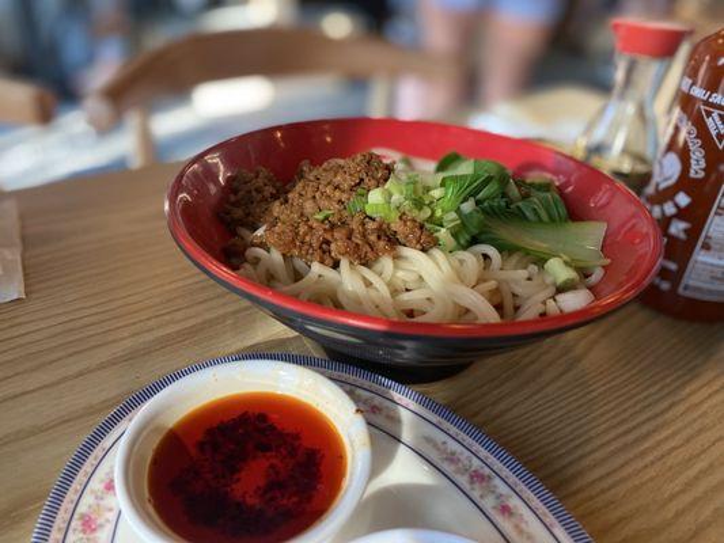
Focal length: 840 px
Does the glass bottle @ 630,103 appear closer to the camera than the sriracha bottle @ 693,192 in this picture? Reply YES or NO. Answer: NO
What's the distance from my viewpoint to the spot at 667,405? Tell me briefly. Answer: 14.8 inches.
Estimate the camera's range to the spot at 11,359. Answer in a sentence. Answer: It's roughly 14.7 inches from the lens.
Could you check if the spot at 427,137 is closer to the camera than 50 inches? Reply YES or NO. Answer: YES
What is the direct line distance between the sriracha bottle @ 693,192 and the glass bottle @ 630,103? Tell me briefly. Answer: Roughly 5.7 inches in a straight line.
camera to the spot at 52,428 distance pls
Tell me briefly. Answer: About 13.5 inches.
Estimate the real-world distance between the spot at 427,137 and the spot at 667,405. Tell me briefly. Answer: ~7.6 inches
